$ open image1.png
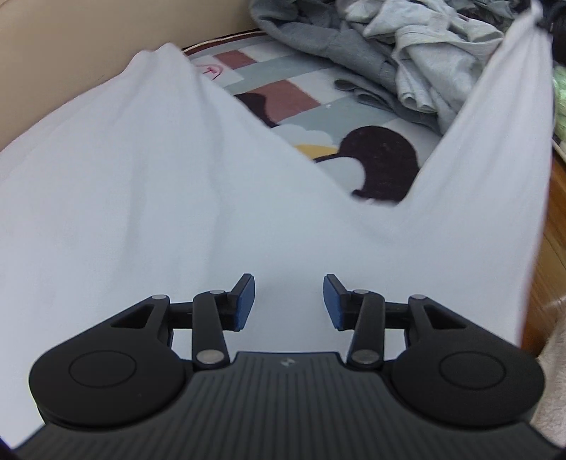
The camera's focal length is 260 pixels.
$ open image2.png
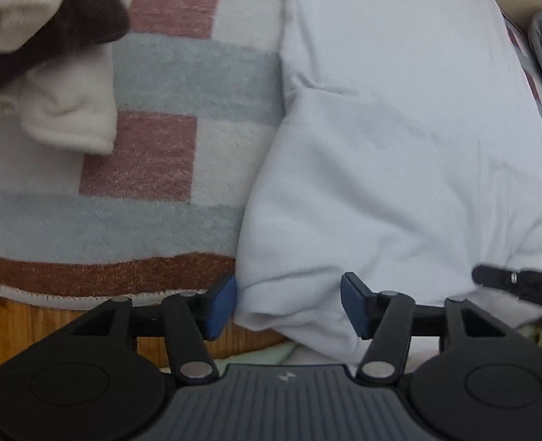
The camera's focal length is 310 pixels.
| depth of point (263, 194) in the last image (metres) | 0.175 |
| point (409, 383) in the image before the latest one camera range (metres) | 0.050 |
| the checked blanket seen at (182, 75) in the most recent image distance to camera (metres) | 0.188 |
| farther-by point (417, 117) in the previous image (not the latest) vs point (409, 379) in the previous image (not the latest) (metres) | 0.241 |
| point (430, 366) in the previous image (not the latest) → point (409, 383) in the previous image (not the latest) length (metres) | 0.009 |
